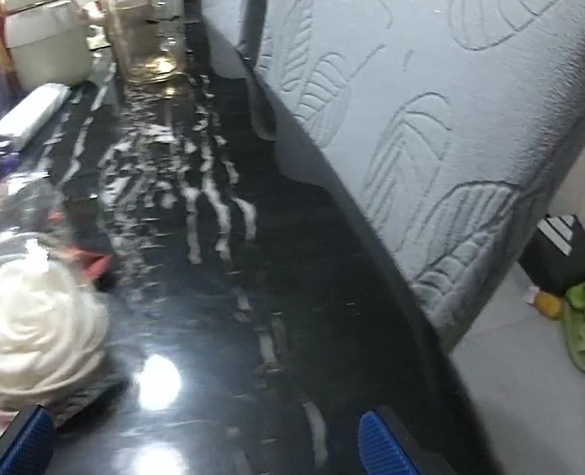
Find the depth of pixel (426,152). Approximately 26.1 centimeters.
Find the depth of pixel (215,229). Approximately 22.5 centimeters.
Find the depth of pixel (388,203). Approximately 29.3 centimeters.
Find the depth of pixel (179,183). Approximately 26.0 centimeters.
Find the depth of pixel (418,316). Approximately 18.4 centimeters.
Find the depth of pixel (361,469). Approximately 12.7 centimeters.
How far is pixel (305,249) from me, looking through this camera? Approximately 21.4 centimeters.
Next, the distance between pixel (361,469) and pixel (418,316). Approximately 7.9 centimeters.
